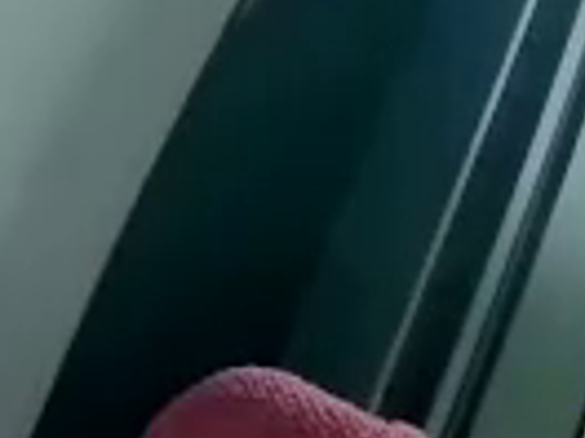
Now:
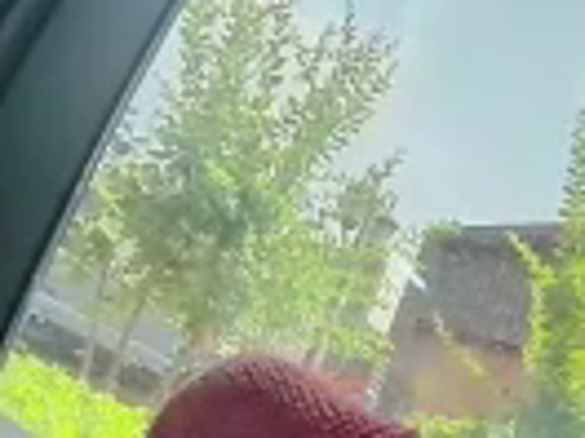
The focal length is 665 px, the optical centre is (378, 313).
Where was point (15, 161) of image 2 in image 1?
[552, 303]
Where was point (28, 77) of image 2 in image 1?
[572, 158]
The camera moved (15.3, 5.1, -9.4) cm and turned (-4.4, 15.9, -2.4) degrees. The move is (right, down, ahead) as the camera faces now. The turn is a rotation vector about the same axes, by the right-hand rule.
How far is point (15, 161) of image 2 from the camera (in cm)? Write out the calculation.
Same point in image 1: (552, 303)
Lens distortion: too large to triangulate
Depth ~ 26.2 cm
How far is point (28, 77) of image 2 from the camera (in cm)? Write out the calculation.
Same point in image 1: (572, 158)
Lens distortion: too large to triangulate
Depth ~ 25.5 cm
